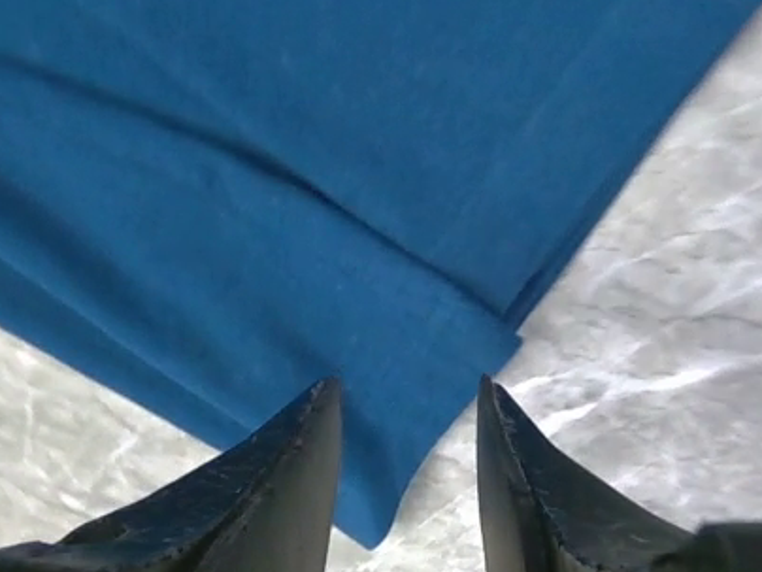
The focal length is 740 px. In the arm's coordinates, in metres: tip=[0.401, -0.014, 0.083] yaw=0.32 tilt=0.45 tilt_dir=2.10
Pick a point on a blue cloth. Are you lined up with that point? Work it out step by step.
Blue cloth: at (238, 131)
Spot straight below the gripper: (440, 270)
Offset right in the image ~ -0.056 m
Offset up in the image ~ 0.038 m
Image right, in the arm's axes = (cos(yaw), sin(yaw)) = (cos(0.32), sin(0.32)) = (0.949, 0.315)
Image up, in the arm's axes = (-sin(yaw), cos(yaw)) = (-0.315, 0.949)
Move = offset right * image right + offset up * image up = -0.056 * (0.949, 0.315) + 0.038 * (-0.315, 0.949) = (-0.065, 0.018) m
New position = tip + move = (0.401, -0.014) + (-0.065, 0.018) = (0.336, 0.004) m
Distance to move = sqrt((-0.065)**2 + 0.018**2) = 0.067 m
Lined up (within 0.02 m)? 0.067 >= 0.02, so no
